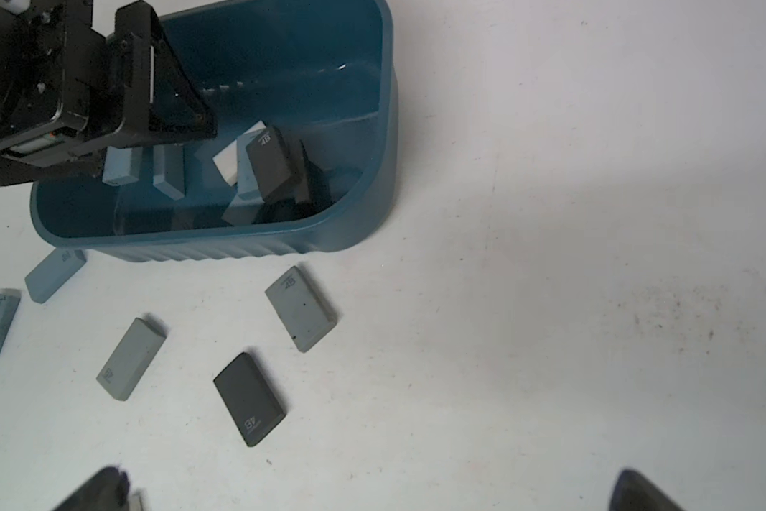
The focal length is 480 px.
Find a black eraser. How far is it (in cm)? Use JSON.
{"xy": [247, 393], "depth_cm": 28.4}
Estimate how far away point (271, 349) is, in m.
0.300
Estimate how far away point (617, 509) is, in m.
0.092
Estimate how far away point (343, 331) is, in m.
0.289
